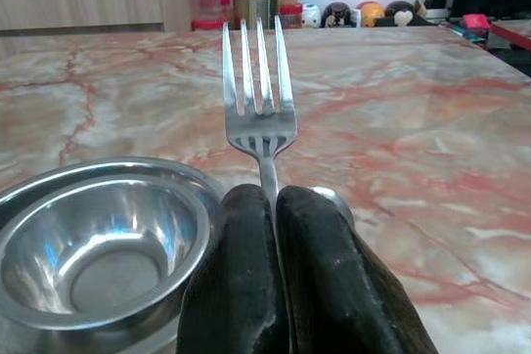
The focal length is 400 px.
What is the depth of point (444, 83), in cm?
52.4
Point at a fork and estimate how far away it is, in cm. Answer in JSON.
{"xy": [262, 134], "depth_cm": 13.2}
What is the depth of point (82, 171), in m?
0.284
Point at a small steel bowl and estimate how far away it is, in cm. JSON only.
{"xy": [108, 244], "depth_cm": 26.3}
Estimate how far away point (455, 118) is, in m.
0.428
